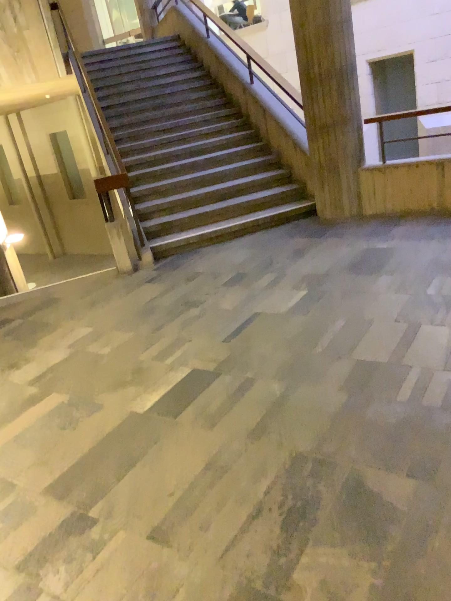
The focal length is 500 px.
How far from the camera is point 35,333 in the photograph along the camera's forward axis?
390 centimetres

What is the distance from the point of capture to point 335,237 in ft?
15.2

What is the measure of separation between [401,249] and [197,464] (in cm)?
269

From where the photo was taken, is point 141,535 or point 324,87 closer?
point 141,535

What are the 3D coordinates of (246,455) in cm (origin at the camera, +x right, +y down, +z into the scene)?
(9, 67, 208)

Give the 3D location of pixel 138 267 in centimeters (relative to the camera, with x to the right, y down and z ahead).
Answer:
(-84, -26, 491)

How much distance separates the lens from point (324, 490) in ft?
5.96

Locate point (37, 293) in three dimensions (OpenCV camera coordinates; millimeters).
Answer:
(-1782, -5, 4758)

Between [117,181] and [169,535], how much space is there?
3811mm

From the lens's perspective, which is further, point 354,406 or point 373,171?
point 373,171

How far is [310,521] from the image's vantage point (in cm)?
171

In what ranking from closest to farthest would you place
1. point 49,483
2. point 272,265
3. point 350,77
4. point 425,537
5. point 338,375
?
point 425,537
point 49,483
point 338,375
point 272,265
point 350,77

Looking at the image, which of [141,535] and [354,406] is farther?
[354,406]

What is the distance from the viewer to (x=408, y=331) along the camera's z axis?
109 inches

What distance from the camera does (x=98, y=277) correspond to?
16.1 feet

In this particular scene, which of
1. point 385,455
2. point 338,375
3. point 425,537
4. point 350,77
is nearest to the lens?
point 425,537

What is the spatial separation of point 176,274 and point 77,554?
2.95 m

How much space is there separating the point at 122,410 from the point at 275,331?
106 cm

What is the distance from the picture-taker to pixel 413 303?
3.09m

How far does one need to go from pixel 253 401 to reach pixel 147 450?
1.83 ft

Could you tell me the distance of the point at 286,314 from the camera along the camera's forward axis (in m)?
3.29

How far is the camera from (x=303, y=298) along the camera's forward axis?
349 centimetres

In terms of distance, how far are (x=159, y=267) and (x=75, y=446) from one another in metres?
2.60
